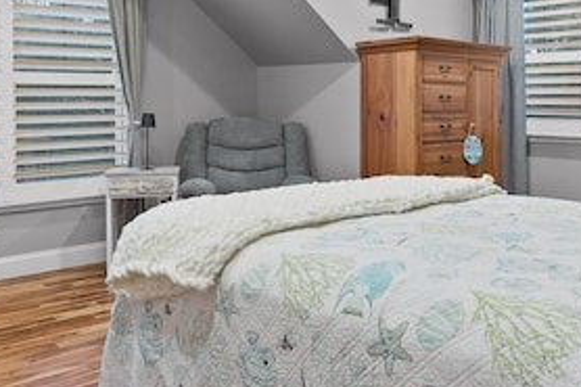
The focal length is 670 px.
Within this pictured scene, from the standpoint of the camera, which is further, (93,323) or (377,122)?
(377,122)

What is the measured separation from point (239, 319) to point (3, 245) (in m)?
3.09

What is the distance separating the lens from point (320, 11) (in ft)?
14.3

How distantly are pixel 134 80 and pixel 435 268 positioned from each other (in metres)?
3.57

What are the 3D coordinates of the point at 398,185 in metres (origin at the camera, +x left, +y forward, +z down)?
(-0.42, 2.61, -0.04)

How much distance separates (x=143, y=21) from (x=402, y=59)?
6.07 feet

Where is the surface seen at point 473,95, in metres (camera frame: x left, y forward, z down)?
(-1.31, 4.74, -0.71)

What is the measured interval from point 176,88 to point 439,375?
4.03 metres

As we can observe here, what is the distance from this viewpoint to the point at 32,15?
431 centimetres

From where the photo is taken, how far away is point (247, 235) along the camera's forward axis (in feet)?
6.12

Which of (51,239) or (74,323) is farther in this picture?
(51,239)

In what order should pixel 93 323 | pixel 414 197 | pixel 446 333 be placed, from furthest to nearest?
1. pixel 93 323
2. pixel 414 197
3. pixel 446 333

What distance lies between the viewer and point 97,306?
3.81 metres

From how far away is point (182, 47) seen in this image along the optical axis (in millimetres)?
5019

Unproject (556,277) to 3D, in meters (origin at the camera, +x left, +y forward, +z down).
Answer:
(-0.57, 1.46, 0.17)

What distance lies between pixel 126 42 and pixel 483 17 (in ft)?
9.40

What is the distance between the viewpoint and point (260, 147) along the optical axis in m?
5.02

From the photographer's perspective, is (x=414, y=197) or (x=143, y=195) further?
(x=143, y=195)

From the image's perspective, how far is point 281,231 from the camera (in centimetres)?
194

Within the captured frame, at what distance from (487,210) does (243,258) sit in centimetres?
96

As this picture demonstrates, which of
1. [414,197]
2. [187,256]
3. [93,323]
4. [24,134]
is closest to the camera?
[187,256]

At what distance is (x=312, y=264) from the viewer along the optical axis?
1.68m

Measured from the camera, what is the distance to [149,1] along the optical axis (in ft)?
15.7
